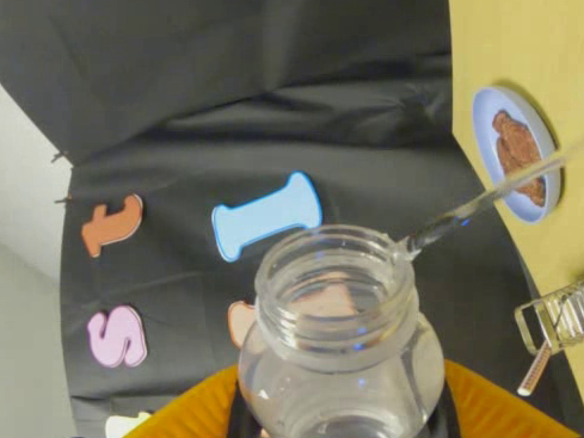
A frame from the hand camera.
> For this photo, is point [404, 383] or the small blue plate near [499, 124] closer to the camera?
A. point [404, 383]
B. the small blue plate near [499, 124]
A
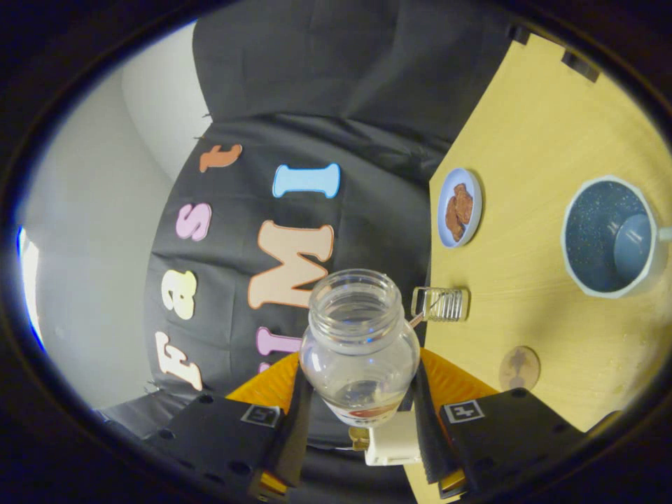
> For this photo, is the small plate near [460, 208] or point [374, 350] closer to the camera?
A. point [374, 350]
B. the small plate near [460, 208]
A
